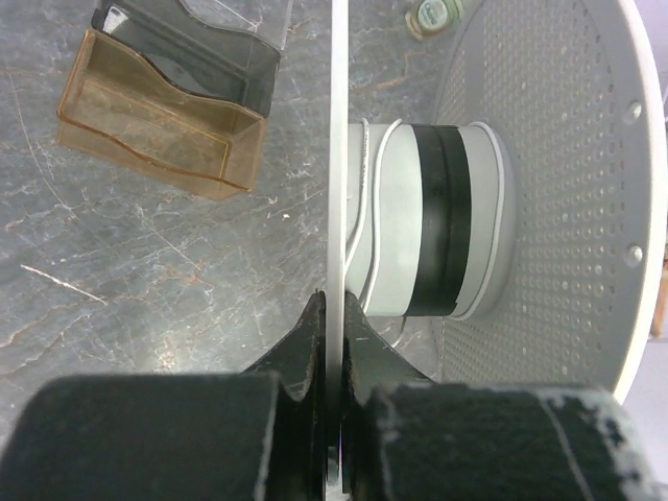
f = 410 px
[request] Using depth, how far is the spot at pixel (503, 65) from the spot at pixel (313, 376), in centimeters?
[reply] 12.5cm.
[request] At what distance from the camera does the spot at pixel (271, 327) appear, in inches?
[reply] 18.0in.
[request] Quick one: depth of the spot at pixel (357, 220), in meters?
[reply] 0.129m.
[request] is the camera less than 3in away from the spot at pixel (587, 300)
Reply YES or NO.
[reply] NO.
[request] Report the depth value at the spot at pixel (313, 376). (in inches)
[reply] 3.2in.
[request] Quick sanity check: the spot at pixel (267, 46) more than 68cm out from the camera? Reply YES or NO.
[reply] NO.
